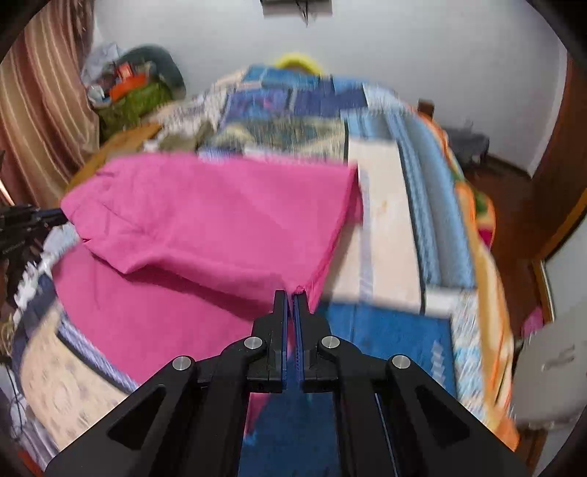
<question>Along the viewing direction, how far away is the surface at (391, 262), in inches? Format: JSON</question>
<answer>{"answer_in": 9}</answer>
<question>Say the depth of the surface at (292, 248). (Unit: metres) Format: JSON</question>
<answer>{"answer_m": 0.19}</answer>
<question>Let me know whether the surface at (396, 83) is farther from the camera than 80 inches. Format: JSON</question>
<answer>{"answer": false}</answer>
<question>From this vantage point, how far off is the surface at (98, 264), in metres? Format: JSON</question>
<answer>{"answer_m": 0.18}</answer>
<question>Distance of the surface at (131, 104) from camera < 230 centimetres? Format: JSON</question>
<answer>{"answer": true}</answer>
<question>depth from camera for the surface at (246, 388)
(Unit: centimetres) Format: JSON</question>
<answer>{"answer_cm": 6}</answer>
